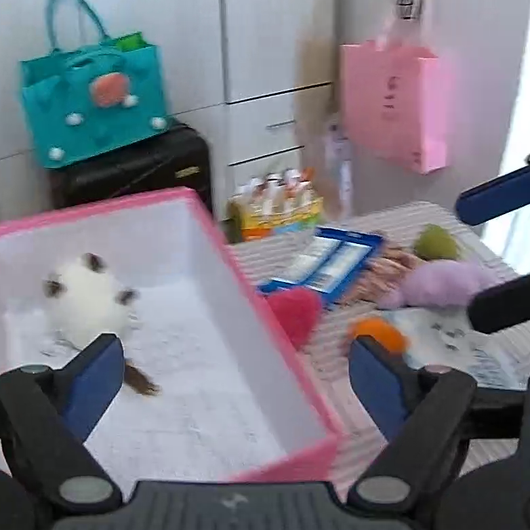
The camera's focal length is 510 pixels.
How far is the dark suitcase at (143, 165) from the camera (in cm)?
113.8
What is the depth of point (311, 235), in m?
0.590
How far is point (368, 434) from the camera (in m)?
0.369
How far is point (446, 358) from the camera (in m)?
0.428
